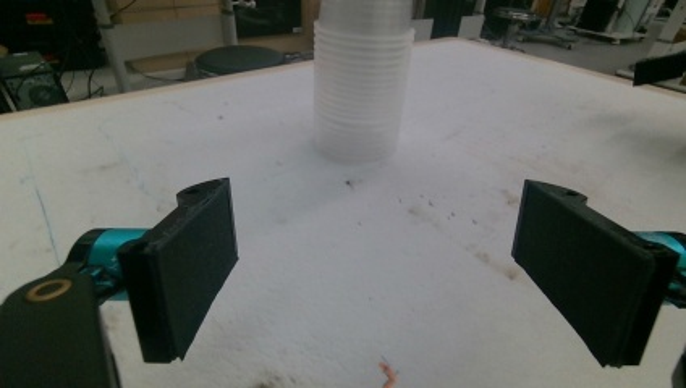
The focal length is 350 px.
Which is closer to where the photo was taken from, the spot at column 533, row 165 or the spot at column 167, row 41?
the spot at column 533, row 165
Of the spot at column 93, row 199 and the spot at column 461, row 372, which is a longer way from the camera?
the spot at column 93, row 199
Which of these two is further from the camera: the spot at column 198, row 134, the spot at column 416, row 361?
the spot at column 198, row 134
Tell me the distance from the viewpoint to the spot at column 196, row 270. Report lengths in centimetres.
roughly 8.0 cm
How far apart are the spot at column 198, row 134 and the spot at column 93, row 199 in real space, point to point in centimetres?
roughly 10.2 cm
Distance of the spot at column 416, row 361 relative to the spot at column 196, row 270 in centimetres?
roughly 10.6 cm
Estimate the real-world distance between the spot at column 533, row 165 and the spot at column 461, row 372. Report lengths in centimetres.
roughly 20.9 cm
